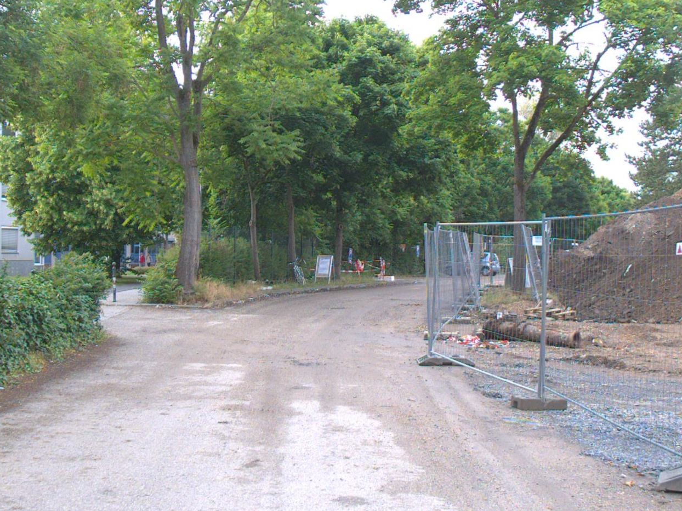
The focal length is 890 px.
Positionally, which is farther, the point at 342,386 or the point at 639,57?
the point at 639,57

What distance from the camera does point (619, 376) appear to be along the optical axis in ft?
40.2

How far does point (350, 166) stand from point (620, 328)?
1800 cm

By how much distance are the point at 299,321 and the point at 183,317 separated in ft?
8.55

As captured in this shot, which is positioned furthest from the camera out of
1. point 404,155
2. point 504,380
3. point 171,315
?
point 404,155

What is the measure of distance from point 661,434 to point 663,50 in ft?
50.6

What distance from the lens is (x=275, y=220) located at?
45.8 metres

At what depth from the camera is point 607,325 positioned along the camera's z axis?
18.6m

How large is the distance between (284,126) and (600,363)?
42.5 ft

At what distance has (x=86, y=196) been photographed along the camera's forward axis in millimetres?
37394

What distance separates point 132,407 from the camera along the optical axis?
8586 mm

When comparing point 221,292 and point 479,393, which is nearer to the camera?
point 479,393

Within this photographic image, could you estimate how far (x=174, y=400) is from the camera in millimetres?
9086

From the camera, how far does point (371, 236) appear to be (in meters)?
54.8

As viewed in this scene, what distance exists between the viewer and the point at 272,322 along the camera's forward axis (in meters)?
19.0

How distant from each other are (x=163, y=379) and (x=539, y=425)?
14.8 feet

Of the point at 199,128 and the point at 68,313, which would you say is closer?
the point at 68,313

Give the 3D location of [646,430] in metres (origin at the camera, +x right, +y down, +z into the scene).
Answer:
(2.80, 1.53, 8.28)

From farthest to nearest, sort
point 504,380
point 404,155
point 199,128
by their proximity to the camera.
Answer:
point 404,155 → point 199,128 → point 504,380

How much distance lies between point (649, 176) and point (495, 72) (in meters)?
63.5

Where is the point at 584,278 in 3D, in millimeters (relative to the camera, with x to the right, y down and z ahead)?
(7424, 664, 27474)

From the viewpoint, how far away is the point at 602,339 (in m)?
15.9

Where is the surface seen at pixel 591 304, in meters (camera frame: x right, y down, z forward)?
(6.37, 1.20, 22.94)
